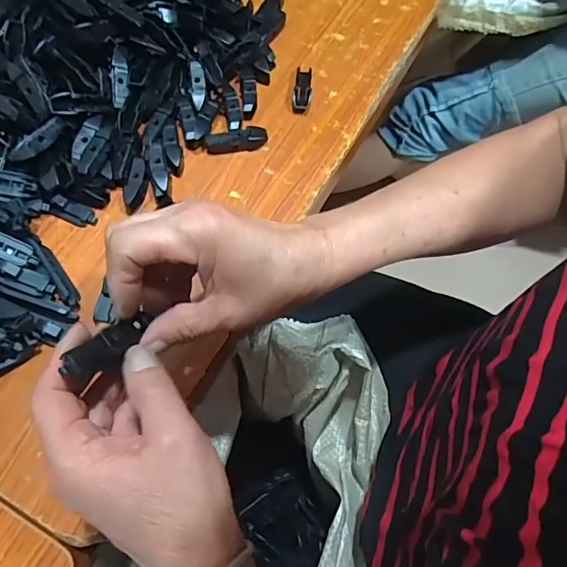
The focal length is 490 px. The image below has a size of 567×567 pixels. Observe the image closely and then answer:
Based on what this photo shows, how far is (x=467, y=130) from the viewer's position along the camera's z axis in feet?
2.635

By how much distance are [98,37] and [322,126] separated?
214 millimetres

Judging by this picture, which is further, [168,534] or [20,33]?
[20,33]

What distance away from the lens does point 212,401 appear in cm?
41.7

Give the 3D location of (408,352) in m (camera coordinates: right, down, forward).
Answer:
(0.117, 0.065, 0.457)

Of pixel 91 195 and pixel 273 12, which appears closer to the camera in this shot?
pixel 91 195

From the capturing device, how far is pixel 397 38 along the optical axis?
48.9 cm

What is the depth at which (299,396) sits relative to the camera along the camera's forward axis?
41.7cm

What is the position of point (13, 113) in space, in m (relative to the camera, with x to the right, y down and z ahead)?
(-0.214, -0.135, 0.388)

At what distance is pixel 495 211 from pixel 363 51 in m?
0.248

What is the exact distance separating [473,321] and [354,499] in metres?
0.203

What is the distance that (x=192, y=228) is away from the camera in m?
0.255

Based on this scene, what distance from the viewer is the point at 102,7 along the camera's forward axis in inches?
17.01

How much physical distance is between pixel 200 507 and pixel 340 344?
0.202m

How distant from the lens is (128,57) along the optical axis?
0.444 metres

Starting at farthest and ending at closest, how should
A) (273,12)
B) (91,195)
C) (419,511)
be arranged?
1. (273,12)
2. (91,195)
3. (419,511)

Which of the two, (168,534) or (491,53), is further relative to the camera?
(491,53)

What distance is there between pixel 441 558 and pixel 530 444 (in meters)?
0.080

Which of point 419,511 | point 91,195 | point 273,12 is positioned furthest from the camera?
point 273,12

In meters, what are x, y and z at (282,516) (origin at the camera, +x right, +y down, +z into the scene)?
(-0.001, 0.259, 0.544)

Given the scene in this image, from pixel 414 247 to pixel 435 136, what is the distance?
1.892 ft

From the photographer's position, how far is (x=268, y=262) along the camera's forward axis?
0.270 meters

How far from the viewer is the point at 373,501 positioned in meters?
0.382
